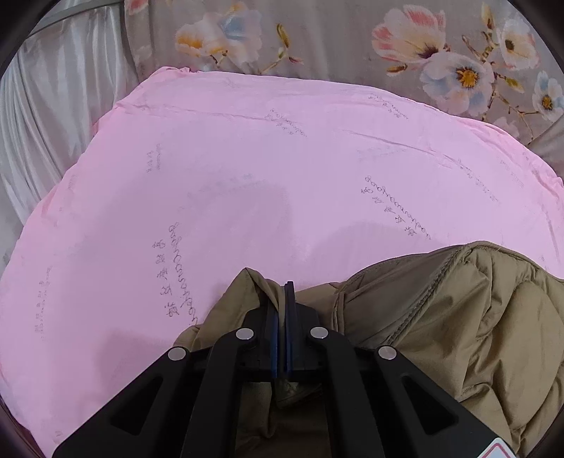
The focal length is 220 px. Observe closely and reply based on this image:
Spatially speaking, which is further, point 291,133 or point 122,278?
point 291,133

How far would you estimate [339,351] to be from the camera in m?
0.068

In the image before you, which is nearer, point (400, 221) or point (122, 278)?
point (122, 278)

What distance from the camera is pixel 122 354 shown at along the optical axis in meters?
0.123

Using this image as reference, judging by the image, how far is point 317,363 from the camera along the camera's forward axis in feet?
0.221

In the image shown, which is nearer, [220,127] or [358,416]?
[358,416]

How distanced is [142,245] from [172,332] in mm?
100

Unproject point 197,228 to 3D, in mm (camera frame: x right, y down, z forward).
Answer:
(-84, -8, 201)

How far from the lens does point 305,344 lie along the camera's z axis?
77 millimetres

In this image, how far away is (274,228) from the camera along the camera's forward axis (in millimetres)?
201

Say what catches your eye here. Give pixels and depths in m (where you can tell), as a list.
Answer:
- grey floral curtain (388,42)
- pink sheet (247,194): 0.229 m
- pale satin drape (53,123)

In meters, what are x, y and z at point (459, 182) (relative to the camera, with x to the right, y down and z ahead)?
(0.271, -0.083, 0.246)

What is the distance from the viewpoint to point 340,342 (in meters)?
0.073

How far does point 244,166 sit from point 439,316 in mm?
254

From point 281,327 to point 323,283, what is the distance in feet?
0.272

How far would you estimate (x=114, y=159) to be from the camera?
11.52 inches

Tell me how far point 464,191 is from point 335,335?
314 mm

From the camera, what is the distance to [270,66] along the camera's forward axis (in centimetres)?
44.9
